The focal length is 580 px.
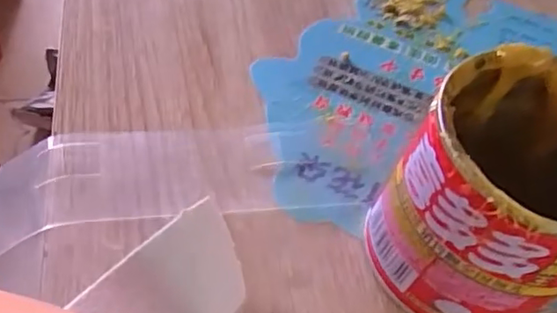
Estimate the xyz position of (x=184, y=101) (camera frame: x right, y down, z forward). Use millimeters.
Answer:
(-40, -23, 235)

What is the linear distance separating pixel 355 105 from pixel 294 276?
8.5cm

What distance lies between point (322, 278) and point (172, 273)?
5.4 centimetres

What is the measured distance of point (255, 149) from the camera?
0.225 m

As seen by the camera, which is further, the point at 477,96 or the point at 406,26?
the point at 406,26

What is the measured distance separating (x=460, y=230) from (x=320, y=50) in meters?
0.128

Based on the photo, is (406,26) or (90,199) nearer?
(90,199)

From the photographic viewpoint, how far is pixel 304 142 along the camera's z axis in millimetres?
232

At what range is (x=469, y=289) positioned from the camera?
0.172 meters

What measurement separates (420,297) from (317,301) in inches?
1.28

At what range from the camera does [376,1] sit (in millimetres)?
289

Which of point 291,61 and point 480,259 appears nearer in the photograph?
point 480,259

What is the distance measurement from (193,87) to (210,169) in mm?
43

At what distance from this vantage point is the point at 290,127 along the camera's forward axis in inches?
9.22

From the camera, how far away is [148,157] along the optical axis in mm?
213

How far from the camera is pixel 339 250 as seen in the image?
0.208 meters

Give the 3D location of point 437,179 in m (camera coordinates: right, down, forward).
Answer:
(0.041, 0.006, 0.158)

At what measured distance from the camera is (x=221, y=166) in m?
0.218

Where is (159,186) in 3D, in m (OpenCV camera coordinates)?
(-0.044, 0.011, 0.208)

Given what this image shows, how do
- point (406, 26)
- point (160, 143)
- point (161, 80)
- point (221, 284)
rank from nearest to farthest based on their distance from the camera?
point (221, 284), point (160, 143), point (161, 80), point (406, 26)

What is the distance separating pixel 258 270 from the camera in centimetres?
19.8

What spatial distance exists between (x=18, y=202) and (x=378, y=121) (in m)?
0.146

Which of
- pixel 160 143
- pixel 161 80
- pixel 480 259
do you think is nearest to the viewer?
pixel 480 259
